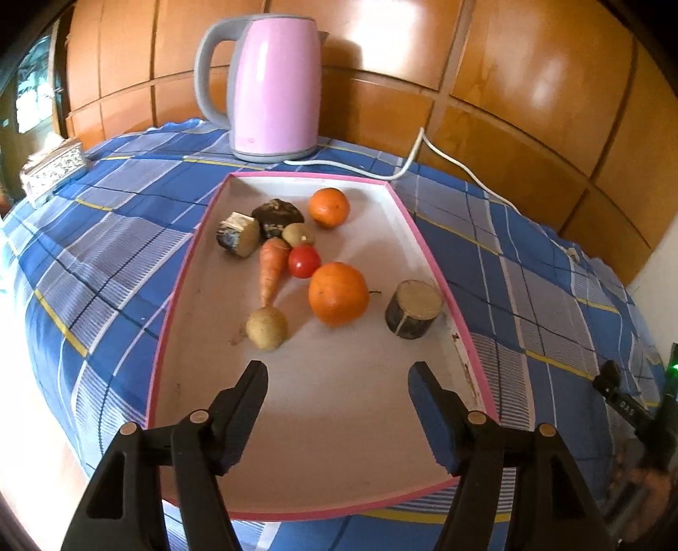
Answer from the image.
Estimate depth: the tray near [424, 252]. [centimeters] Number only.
20.7

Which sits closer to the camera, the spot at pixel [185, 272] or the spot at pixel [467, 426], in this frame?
spot at pixel [467, 426]

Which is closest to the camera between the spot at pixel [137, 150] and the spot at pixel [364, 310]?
spot at pixel [364, 310]

